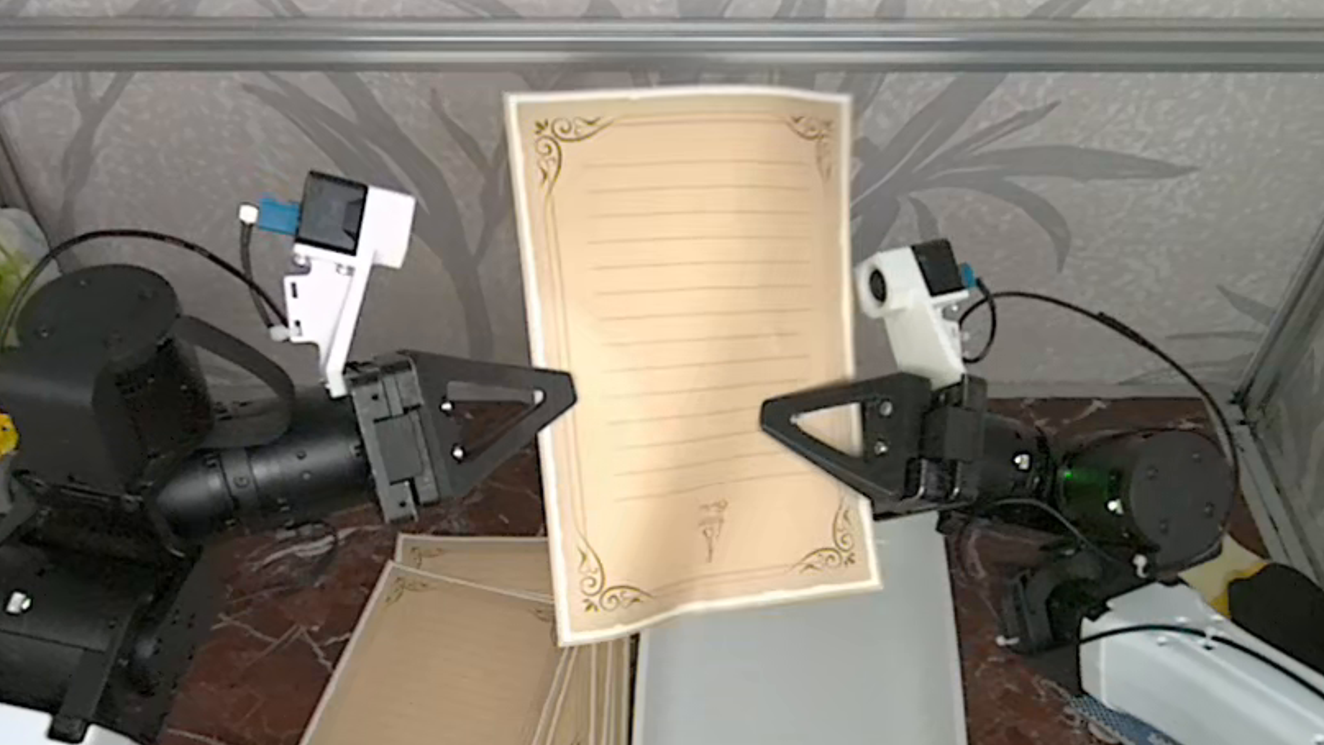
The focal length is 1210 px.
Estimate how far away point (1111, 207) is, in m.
1.113
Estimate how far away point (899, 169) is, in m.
1.084
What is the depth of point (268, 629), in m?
1.055
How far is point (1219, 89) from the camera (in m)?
1.021
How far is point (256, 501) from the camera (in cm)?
50.0
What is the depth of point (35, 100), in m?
1.013
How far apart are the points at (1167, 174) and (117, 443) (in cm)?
97.4
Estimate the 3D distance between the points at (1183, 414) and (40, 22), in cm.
110.4
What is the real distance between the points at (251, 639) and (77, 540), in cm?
59.4
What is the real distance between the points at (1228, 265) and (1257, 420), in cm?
19.7
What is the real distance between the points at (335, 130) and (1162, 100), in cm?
70.7
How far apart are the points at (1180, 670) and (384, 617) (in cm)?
68.2
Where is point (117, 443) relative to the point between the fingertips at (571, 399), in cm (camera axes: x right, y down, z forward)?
-16.0, 2.5, -11.3
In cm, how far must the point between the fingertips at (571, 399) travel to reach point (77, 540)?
21.5
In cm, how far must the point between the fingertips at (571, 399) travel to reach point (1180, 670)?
31.9
